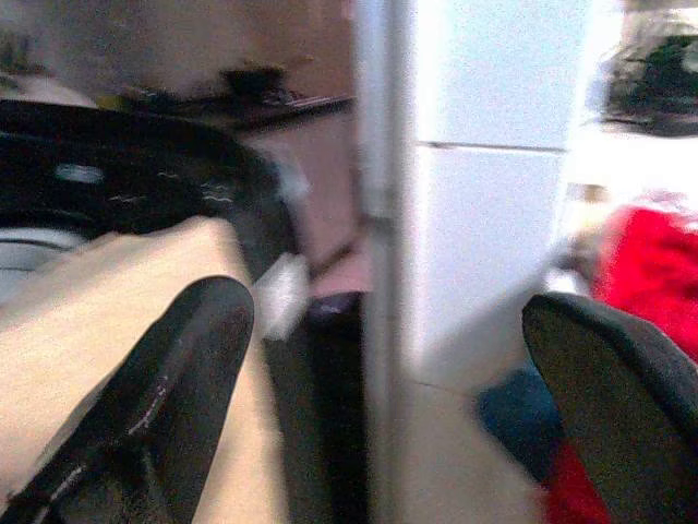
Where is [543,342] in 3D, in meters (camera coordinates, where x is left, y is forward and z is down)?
(-0.041, 0.095, 0.017)

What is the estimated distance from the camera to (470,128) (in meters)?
0.39

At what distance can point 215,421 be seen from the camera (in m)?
0.08

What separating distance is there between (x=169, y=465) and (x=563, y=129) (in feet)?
1.28

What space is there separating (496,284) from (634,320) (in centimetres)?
38.8

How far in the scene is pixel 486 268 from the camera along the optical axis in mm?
449

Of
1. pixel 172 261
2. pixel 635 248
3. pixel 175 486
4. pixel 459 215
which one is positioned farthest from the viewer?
pixel 459 215

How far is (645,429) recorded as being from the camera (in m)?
0.07

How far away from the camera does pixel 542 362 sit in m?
0.10

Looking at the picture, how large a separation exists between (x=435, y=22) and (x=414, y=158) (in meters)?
0.12

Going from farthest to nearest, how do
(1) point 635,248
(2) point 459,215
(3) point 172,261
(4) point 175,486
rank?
(2) point 459,215, (1) point 635,248, (3) point 172,261, (4) point 175,486

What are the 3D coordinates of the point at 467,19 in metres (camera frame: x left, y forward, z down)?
(-0.091, 0.353, -0.194)

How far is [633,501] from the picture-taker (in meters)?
0.07

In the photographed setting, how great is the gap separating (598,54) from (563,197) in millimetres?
116

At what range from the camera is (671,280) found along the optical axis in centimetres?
32.0

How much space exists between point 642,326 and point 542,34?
339 millimetres

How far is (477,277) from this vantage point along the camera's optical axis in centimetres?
45.8

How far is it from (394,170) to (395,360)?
244mm

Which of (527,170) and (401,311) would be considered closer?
(527,170)

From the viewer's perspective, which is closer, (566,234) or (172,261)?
(172,261)

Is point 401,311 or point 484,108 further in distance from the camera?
point 401,311

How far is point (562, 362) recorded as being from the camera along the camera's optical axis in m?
0.09

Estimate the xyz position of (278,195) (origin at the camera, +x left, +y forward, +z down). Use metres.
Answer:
(0.064, 0.384, -0.057)
